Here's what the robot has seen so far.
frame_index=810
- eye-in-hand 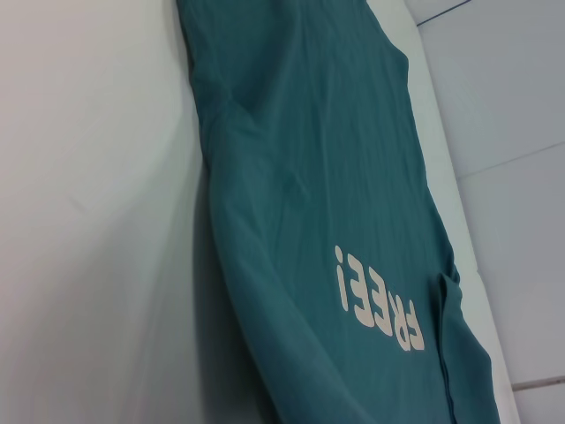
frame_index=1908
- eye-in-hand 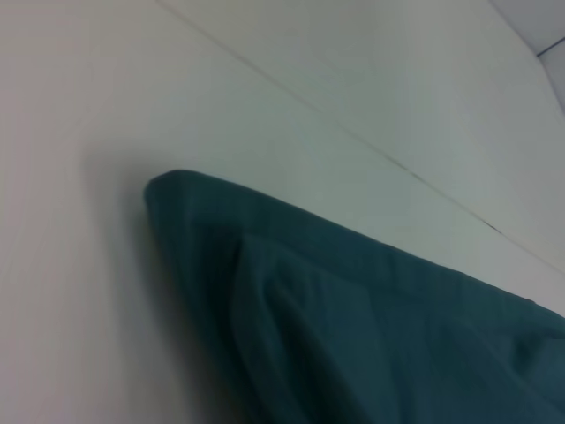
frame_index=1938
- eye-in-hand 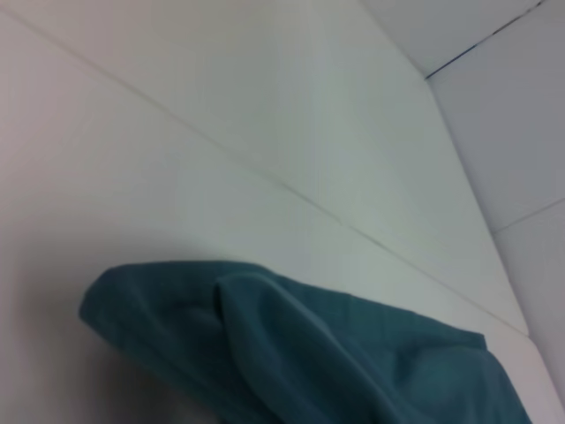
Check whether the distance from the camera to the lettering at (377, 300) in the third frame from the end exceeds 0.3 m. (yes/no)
Yes.
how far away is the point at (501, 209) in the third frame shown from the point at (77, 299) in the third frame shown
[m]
0.856
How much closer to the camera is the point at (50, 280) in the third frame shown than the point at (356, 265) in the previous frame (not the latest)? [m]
0.069
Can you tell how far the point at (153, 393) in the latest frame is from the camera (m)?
0.240
